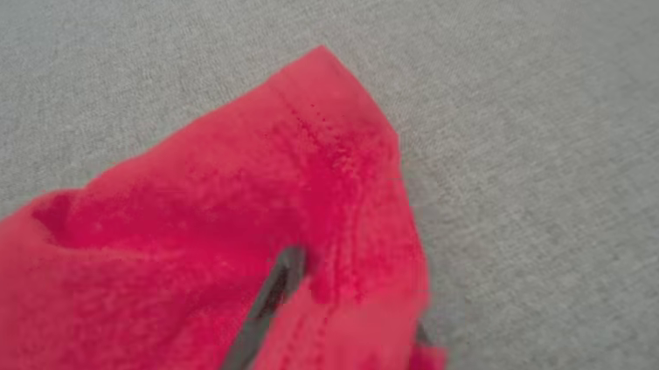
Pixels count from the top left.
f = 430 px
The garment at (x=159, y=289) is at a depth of 93 millimeters.
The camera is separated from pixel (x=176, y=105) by 143 millimeters.
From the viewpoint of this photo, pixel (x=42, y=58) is 185 millimeters away.
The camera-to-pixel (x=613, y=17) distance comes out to 137 millimeters.
